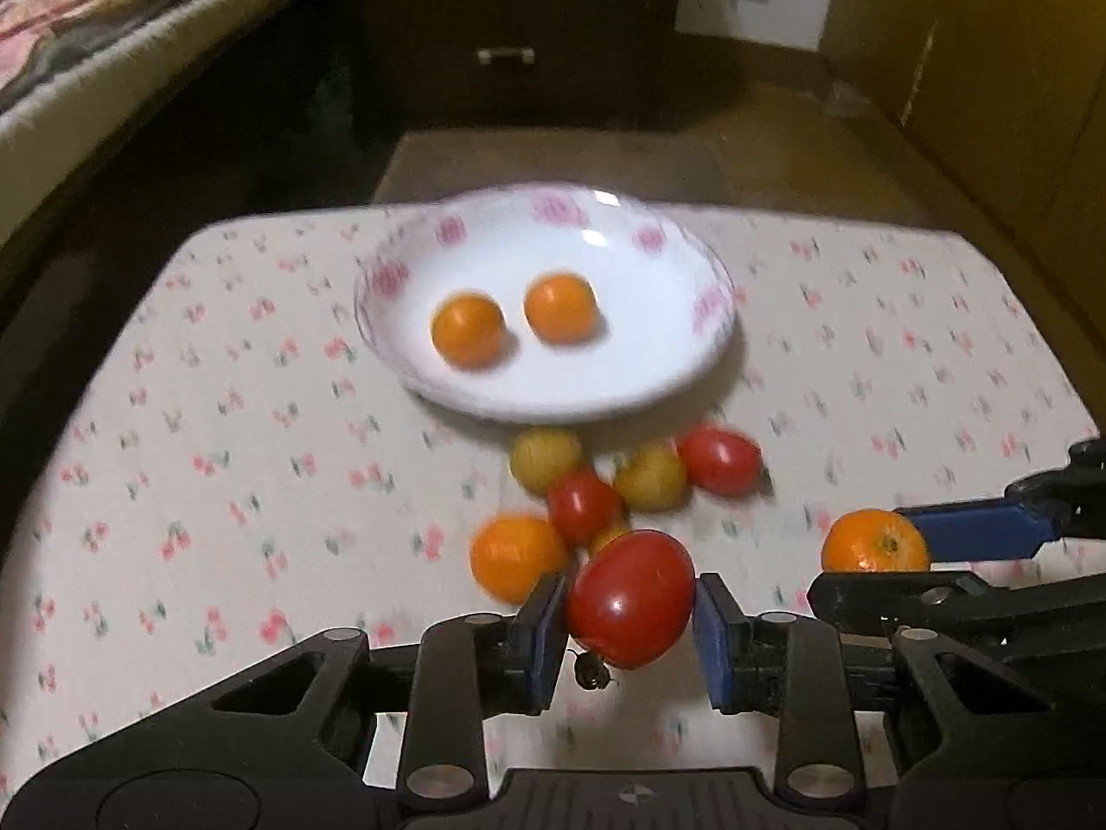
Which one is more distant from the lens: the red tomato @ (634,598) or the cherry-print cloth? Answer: the cherry-print cloth
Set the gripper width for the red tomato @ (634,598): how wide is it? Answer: 3.3cm
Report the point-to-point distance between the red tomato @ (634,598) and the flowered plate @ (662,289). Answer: 23.6cm
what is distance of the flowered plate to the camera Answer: 34.3cm
